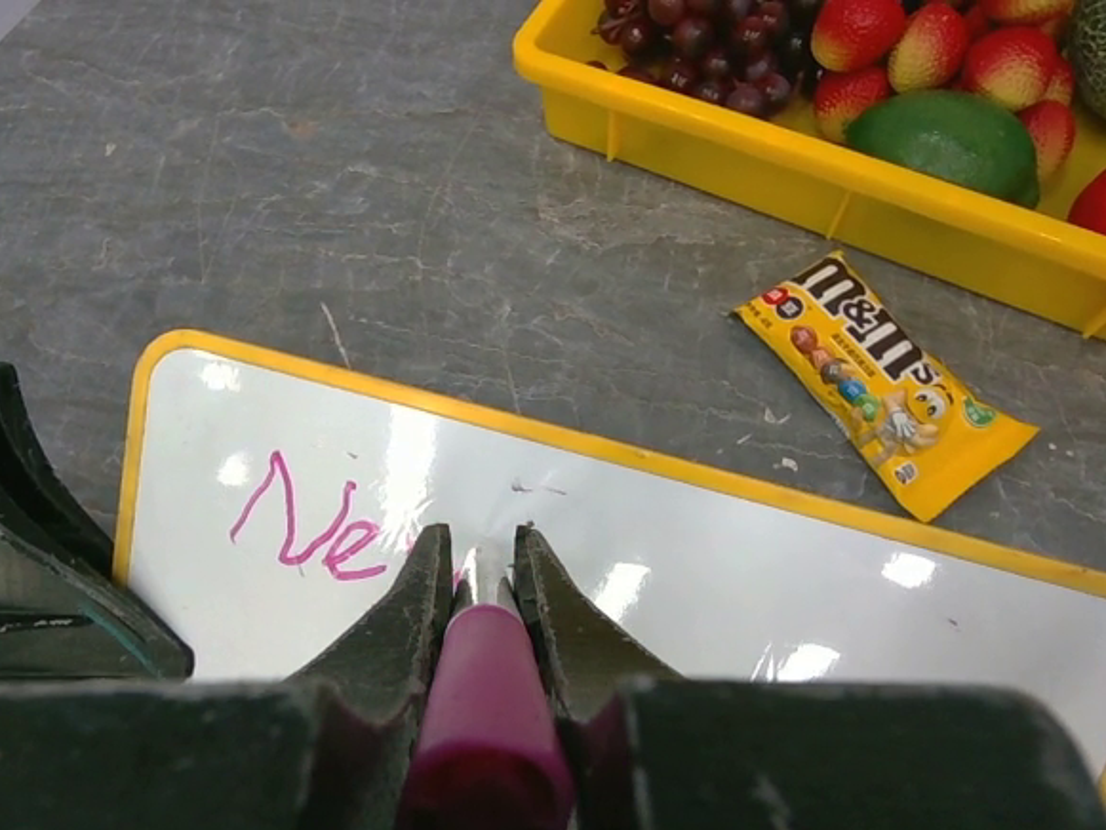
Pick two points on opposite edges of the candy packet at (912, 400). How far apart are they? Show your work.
Physical span ≈ 12.4 cm
Edge pixels: (800, 272), (980, 479)
Apparent span = sqrt((980 - 800)^2 + (479 - 272)^2) = 274 px
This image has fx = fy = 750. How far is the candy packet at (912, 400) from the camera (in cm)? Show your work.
Depth = focal length * physical span / apparent span = 750 * 12.4 / 274 = 33.9 cm
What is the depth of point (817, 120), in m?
0.400
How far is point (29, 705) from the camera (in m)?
0.037
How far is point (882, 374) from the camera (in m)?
0.334
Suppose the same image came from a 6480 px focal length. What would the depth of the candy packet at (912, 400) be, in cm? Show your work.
Depth = focal length * physical span / apparent span = 6480 * 12.4 / 274 = 293.3 cm
